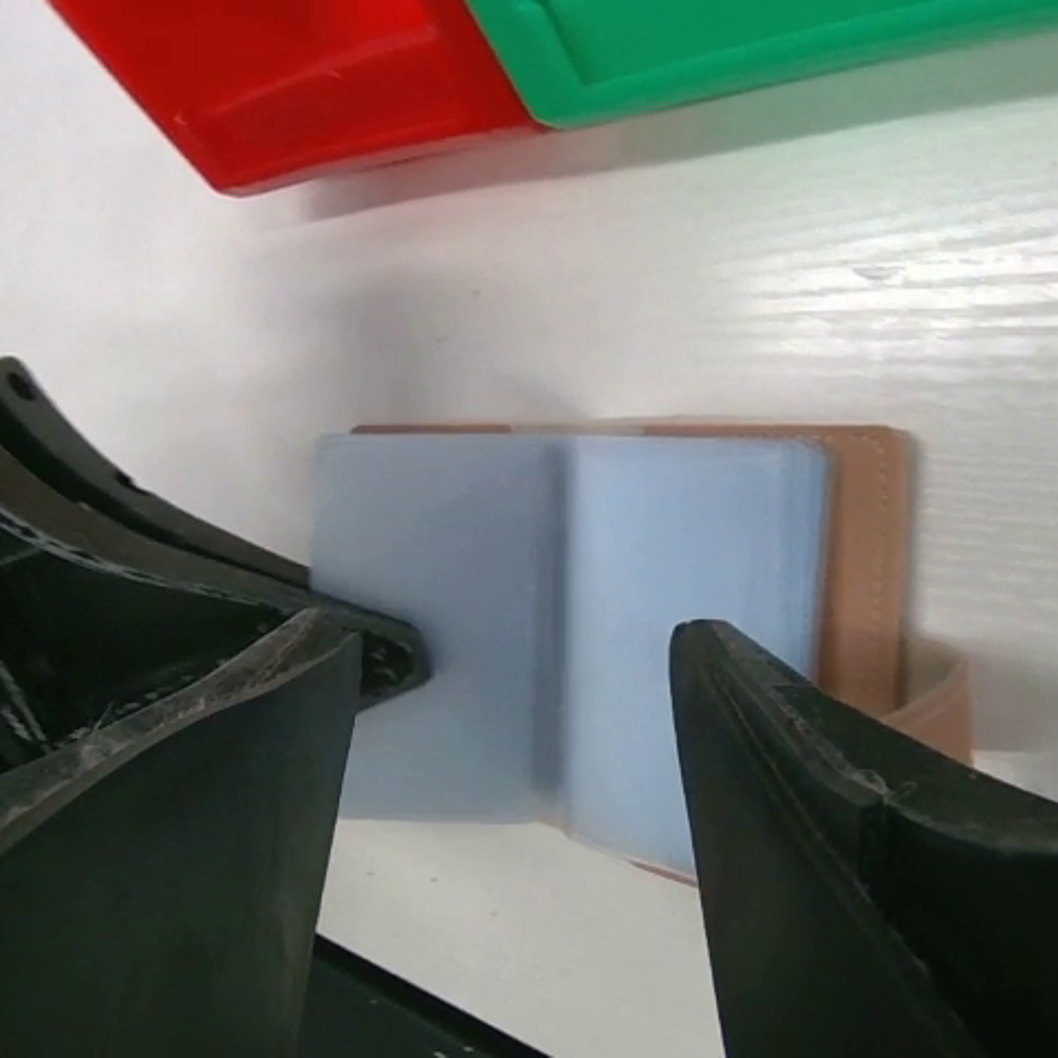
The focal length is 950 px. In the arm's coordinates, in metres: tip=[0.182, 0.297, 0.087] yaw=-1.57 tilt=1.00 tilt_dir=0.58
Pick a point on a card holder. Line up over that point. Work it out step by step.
Card holder: at (869, 571)
Going straight down, the gripper lands at: (724, 591)
Offset right in the image: about 0.029 m
Offset up in the image: about 0.006 m
Image right, in the arm's axes = (cos(yaw), sin(yaw)) = (cos(-1.57), sin(-1.57)) = (0.001, -1.000)
Image up, in the arm's axes = (-sin(yaw), cos(yaw)) = (1.000, 0.001)
Move = offset right * image right + offset up * image up = 0.029 * (0.001, -1.000) + 0.006 * (1.000, 0.001) = (0.006, -0.029) m
Target = tip + move = (0.182, 0.297) + (0.006, -0.029) = (0.188, 0.268) m
Distance to move = sqrt(0.006^2 + (-0.029)^2) = 0.030 m
Already lined up (within 0.02 m)? 0.030 >= 0.02, so no
